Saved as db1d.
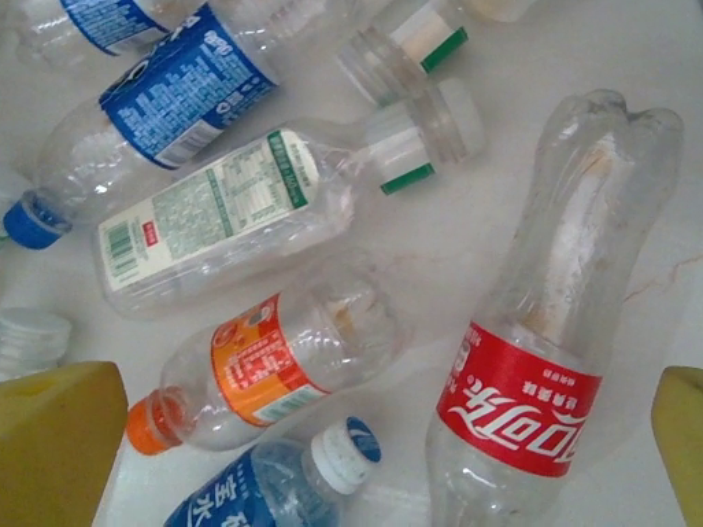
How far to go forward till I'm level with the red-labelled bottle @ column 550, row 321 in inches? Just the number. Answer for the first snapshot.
4.3

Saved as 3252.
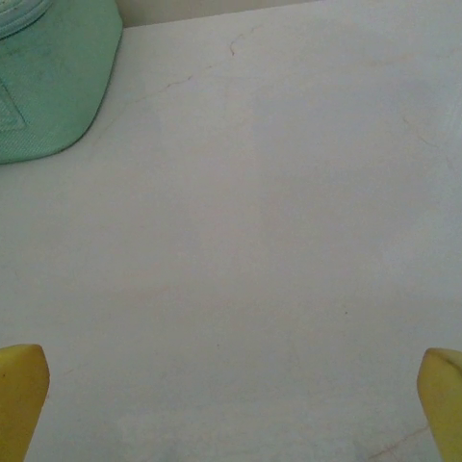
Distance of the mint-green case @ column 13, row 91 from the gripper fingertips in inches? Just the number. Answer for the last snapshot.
8.2

